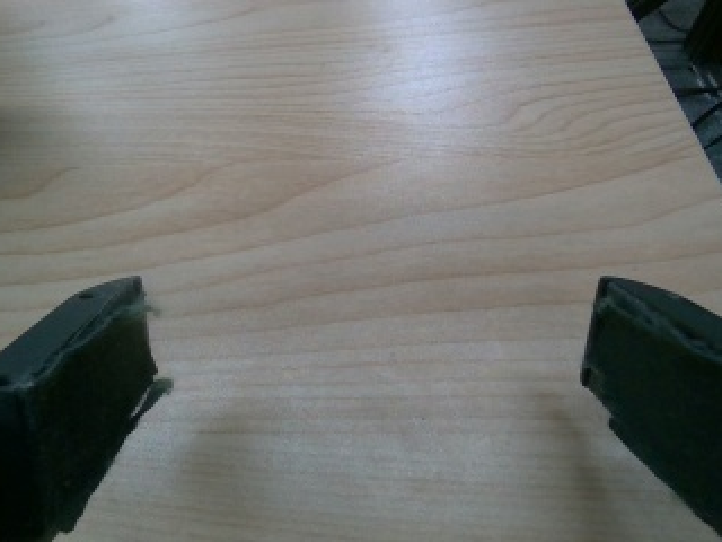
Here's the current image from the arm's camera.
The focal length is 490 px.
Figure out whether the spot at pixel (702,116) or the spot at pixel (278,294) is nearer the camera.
The spot at pixel (278,294)

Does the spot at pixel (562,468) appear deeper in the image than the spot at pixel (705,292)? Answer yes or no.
No

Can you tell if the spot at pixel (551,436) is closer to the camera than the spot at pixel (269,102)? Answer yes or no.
Yes

